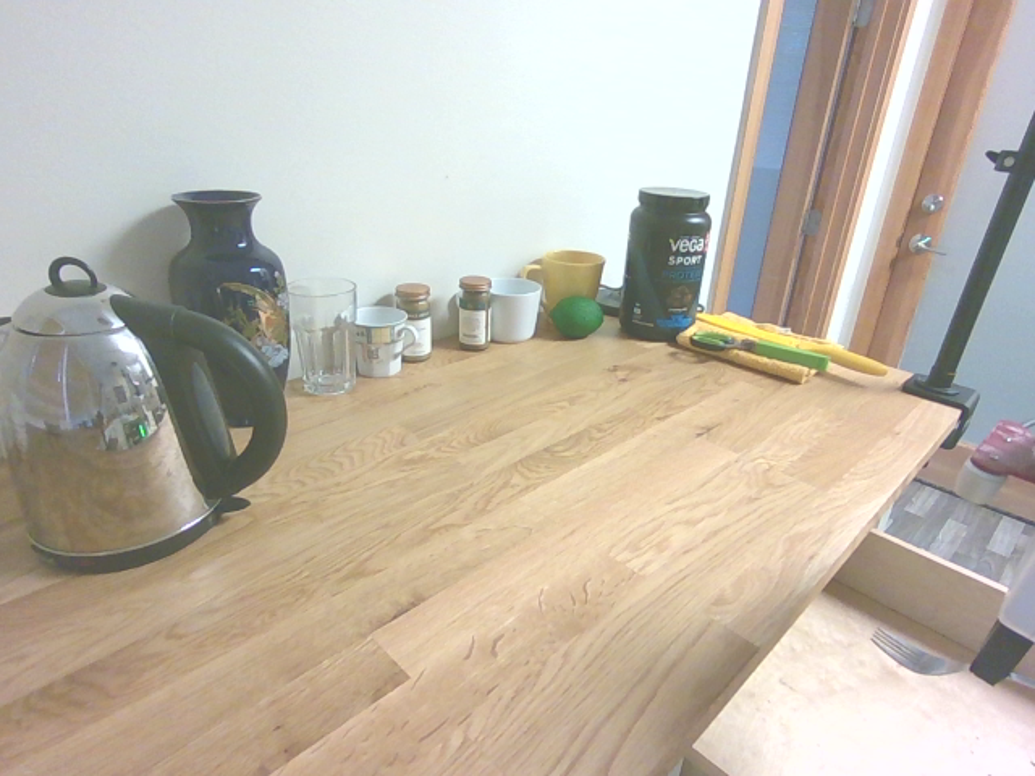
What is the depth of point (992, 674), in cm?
46.6
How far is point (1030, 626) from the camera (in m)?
0.36
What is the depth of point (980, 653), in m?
0.47
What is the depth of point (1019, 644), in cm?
44.4
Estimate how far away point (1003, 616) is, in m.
0.38
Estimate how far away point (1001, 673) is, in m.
0.46
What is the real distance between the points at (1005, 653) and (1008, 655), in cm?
0.2
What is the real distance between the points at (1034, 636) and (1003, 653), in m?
0.12
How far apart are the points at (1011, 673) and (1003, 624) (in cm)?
12.0
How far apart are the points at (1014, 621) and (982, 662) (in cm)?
13.0
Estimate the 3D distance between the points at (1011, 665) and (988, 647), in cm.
1.6
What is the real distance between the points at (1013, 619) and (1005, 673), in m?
0.13
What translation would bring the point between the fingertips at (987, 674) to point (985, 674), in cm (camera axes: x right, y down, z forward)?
-0.6, -0.3, -0.6
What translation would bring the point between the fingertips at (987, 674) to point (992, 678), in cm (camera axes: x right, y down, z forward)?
-0.3, -0.2, -0.9
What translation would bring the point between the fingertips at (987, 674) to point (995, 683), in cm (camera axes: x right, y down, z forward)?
-0.1, 0.2, -0.9
